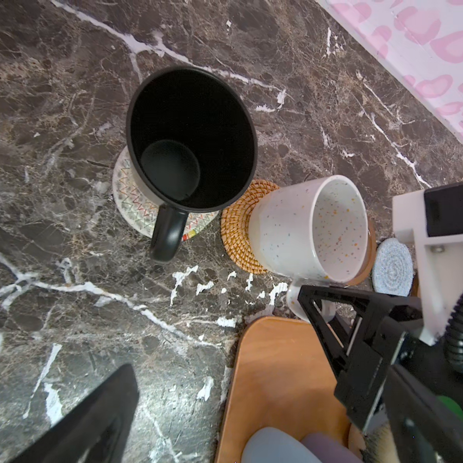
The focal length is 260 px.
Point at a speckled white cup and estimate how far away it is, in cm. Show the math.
Pixel: (310, 228)
Opposite edges: (298, 184), (319, 282)
Span in the image = √((319 − 298)² + (282 − 184)²) = 100 px
Real span ≈ 8.5 cm
Depth = focal length × real span / span in the image = 260 × 8.5 / 100 = 22.1 cm
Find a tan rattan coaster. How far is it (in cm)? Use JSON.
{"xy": [236, 232], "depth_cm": 29.5}
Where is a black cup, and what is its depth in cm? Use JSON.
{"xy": [190, 136], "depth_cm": 24.2}
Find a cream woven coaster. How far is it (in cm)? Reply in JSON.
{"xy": [130, 200], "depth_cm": 24.0}
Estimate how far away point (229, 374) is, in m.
0.29
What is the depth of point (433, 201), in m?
0.16
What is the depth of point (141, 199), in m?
0.24
